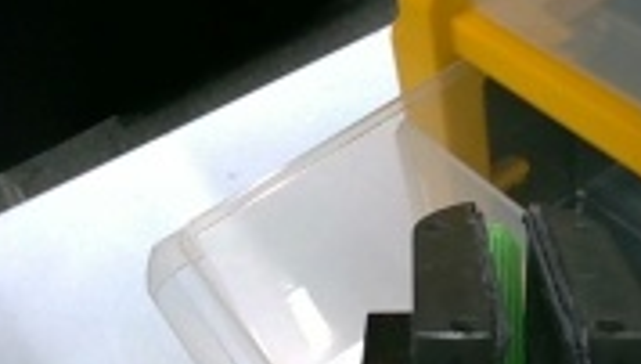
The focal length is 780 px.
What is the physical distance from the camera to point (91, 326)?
12.69 inches

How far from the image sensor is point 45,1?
48.68 inches

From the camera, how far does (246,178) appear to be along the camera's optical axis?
0.37m

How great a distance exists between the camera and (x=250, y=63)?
1487mm

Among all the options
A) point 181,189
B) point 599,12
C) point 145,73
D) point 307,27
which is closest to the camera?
point 599,12

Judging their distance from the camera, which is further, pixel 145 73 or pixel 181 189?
pixel 145 73

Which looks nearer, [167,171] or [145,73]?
[167,171]

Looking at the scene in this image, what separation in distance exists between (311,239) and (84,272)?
0.16 metres

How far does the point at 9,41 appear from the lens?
48.88 inches

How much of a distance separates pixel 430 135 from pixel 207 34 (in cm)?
122.7

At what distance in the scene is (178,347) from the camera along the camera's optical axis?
0.30 metres

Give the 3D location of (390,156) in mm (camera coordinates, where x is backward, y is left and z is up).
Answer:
(-220, -20, 7)

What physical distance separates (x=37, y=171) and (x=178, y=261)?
1.27 m

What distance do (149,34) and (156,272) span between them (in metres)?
1.21

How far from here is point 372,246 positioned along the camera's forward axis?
0.23 m

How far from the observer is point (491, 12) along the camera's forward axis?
7.97 inches

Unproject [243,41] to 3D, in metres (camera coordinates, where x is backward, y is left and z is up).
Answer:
(-1.458, 0.133, 0.251)
